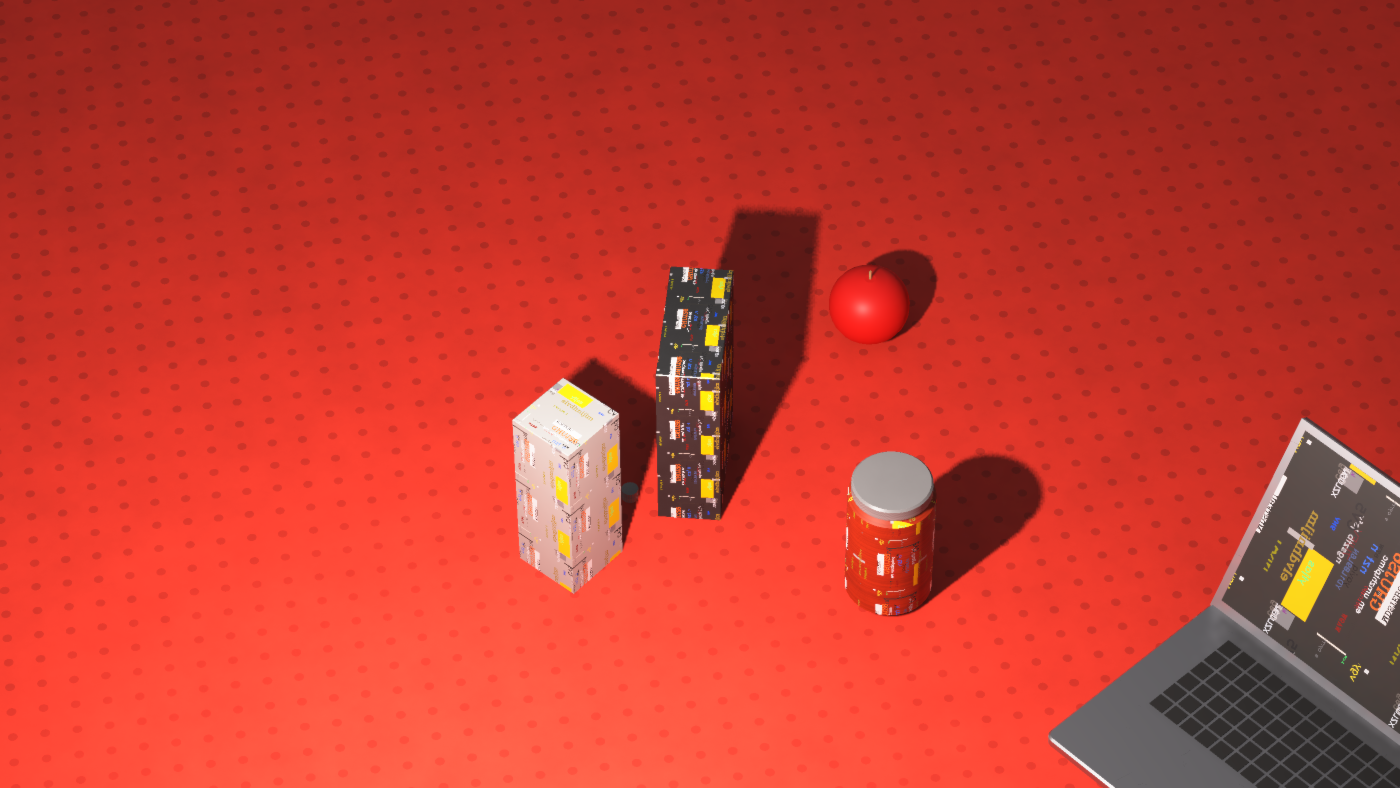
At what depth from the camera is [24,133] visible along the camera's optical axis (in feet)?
14.85

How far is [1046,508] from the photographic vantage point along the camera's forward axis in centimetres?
416.1

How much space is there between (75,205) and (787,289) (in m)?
0.76

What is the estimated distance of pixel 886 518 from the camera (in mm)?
3963

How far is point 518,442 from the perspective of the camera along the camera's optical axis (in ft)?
13.09

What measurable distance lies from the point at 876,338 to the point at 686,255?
0.800 feet

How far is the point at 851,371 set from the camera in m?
4.29

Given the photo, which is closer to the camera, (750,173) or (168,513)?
(168,513)

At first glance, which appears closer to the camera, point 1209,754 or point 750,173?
point 1209,754

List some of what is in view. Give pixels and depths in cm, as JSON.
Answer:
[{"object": "box", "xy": [694, 393], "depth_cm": 401.9}, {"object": "jar", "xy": [890, 533], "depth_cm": 397.3}]

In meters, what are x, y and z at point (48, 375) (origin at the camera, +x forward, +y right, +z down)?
(4.287, -0.660, -0.019)

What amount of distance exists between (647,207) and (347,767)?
787 millimetres

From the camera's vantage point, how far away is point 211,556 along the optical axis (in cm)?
412.3

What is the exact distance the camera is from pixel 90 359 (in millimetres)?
4302

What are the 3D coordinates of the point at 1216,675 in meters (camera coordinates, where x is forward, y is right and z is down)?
(4.002, 0.489, 0.266)

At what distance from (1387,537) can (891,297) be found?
60.3cm

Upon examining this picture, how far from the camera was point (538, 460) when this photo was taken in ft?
13.07

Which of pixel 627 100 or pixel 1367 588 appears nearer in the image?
pixel 1367 588
